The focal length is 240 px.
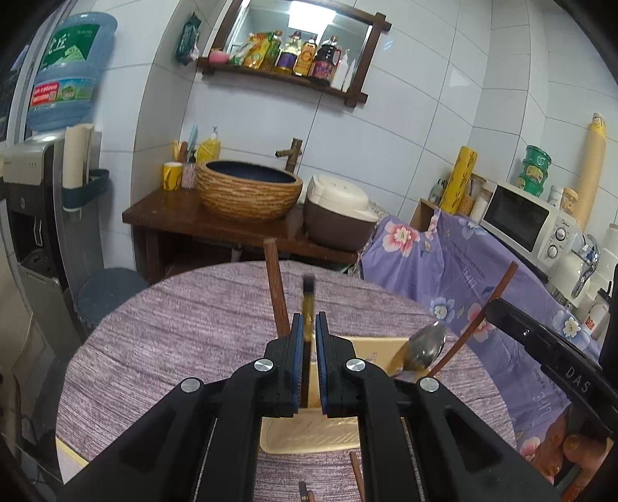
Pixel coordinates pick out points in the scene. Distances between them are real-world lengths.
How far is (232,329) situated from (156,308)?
0.448ft

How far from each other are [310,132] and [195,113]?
53.5 cm

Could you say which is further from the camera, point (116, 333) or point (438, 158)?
point (438, 158)

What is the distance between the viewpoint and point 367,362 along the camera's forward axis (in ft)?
0.256

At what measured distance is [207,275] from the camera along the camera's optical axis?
443 mm

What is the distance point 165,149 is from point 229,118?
12.23 inches

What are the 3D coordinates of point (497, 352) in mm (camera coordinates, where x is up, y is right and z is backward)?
(-303, 613, -546)

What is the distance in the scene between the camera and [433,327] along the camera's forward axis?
7.99 inches

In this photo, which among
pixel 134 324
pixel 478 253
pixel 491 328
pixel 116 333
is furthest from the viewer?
pixel 478 253

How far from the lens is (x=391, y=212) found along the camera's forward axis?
121.2cm

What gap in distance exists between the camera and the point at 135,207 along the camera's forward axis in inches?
23.86

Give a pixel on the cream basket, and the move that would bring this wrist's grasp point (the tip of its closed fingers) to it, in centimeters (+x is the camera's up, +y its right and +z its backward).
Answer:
(309,436), offset (-12.8, 0.0, -4.2)

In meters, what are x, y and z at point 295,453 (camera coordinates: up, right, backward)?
(-0.227, -0.016, -0.208)

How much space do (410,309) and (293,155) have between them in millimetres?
746

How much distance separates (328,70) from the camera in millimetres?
718

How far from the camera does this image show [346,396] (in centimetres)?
6.7

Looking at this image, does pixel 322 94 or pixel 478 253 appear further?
pixel 322 94

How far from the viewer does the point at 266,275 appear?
1.658 feet
